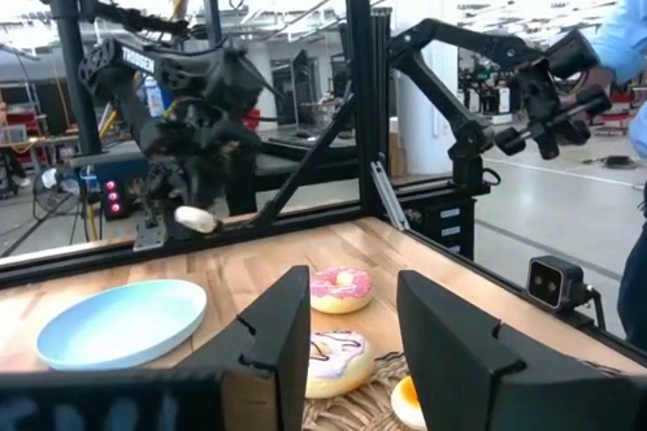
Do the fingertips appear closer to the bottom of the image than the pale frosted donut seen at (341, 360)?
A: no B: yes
A
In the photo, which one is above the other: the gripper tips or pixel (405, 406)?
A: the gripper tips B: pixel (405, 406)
A
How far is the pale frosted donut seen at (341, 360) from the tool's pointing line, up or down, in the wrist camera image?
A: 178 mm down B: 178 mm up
A
